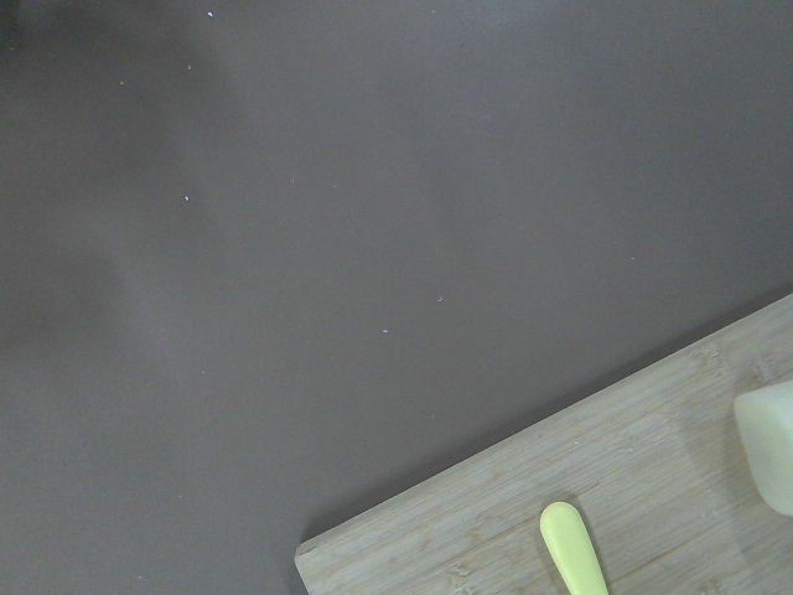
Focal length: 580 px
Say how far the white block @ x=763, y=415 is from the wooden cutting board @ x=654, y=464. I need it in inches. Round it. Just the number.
2
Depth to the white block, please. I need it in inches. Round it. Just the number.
11
